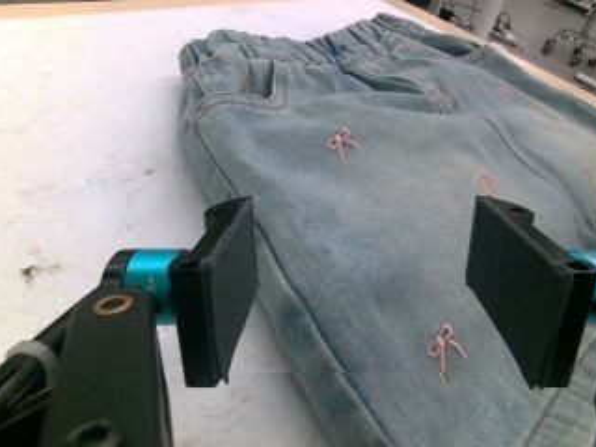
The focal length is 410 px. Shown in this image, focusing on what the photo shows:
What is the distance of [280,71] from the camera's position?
257mm

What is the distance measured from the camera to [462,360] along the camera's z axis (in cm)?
15.6

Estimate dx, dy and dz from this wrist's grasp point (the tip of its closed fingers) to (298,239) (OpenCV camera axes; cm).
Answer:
(-1.7, -0.1, 5.4)

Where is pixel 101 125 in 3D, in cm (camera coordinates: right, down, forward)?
(-11.3, -5.7, 24.2)

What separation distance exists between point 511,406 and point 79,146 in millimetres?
241

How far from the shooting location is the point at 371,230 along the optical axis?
18.5cm

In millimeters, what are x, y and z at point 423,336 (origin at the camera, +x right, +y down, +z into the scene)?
(50, 45, 158)

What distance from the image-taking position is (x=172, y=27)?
35.7cm

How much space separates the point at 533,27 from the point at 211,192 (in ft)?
12.297

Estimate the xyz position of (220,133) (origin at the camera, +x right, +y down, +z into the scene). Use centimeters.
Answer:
(-3.7, -4.4, 20.1)

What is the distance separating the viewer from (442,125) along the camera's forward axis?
259 mm

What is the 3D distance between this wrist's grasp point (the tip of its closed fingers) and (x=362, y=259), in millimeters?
58

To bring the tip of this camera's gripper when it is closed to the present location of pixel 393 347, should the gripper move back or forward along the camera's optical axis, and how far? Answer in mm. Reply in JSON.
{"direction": "forward", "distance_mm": 34}

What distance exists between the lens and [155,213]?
0.199 m

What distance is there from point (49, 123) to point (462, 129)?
25.1 centimetres

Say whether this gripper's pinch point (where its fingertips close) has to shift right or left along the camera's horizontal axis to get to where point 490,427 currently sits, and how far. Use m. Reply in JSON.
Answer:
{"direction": "right", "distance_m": 0.053}

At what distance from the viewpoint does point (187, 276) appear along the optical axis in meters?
0.072

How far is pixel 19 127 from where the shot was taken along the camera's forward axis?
229 millimetres

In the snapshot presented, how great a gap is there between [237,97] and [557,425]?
210 mm

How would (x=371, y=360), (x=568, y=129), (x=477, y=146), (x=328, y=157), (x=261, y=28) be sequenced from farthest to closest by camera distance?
(x=261, y=28), (x=568, y=129), (x=477, y=146), (x=328, y=157), (x=371, y=360)

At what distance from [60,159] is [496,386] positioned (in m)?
0.230

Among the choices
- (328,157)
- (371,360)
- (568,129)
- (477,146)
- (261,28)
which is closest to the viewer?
(371,360)

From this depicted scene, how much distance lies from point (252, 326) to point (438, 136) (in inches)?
6.63

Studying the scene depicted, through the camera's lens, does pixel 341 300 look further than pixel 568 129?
No

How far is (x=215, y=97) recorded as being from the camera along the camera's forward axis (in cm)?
21.7
